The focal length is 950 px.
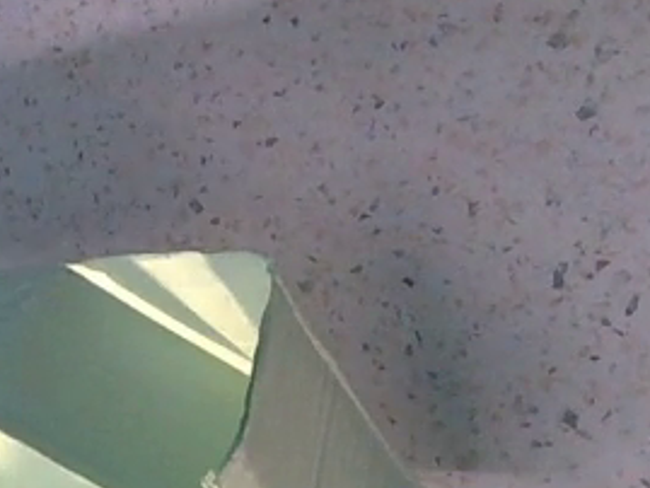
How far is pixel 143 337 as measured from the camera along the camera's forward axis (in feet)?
0.55

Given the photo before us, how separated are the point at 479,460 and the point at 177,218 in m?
0.10

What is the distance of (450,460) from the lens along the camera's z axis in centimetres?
23.3

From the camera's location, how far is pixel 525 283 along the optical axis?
0.23m

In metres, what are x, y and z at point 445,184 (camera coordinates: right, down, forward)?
(0.028, -0.014, 0.235)

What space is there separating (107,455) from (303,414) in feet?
0.11

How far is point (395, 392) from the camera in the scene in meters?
0.24

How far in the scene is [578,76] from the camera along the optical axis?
22.3 centimetres

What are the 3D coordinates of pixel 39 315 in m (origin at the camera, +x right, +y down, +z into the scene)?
(-0.049, 0.012, 0.157)

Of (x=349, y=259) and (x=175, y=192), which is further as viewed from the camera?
(x=175, y=192)

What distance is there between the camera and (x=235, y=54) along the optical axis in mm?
260

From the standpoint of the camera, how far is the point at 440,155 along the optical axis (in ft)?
0.77

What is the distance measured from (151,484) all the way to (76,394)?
20mm

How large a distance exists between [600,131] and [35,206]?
0.541 ft

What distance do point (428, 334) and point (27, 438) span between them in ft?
0.38

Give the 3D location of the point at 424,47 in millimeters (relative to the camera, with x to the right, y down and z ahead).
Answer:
(23, -47, 238)

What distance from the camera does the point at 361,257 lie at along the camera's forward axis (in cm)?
24.4

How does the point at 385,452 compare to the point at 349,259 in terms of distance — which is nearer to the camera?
the point at 385,452

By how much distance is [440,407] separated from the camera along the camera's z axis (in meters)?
0.23

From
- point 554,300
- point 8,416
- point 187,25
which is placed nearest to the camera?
point 8,416

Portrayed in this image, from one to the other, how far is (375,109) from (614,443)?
9.6 cm

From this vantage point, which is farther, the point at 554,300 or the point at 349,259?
the point at 349,259

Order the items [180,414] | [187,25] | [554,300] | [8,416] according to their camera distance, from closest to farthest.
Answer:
[8,416]
[180,414]
[554,300]
[187,25]
